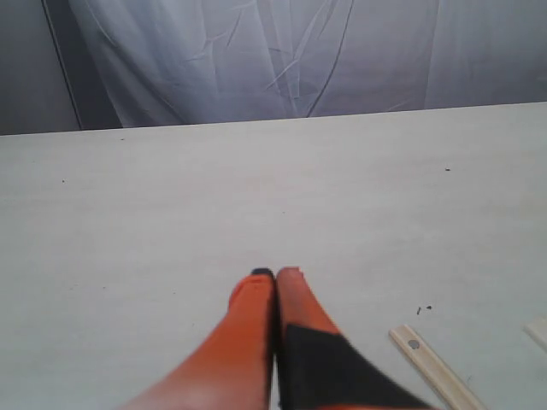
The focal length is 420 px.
What's farther from the viewpoint: the surface at (496, 352) or the surface at (314, 37)? Format: JSON -> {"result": "surface at (314, 37)"}
What's the distance to the surface at (297, 329) from the camera position (millimetres)? A rough figure will do. Format: JSON -> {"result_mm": 84}
How much is the distance from the surface at (17, 69) to the surface at (97, 321) (millimetres)? A rough figure will do. Format: JSON -> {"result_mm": 727}
From where this photo was taken, how far away is the surface at (376, 398) (millimetres)? A rough figure will do. Format: JSON -> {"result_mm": 61}
